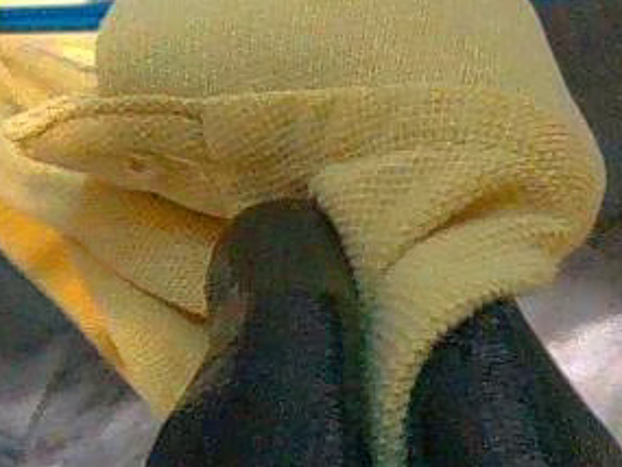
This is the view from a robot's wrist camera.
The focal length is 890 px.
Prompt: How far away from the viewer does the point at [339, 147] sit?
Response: 9.1cm

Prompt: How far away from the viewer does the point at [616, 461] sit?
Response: 6.3cm

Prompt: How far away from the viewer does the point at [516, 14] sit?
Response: 9.5cm

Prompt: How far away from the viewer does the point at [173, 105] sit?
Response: 10.1cm

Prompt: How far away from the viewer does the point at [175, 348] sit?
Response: 11.9cm

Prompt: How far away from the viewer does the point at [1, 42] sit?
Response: 18.8cm

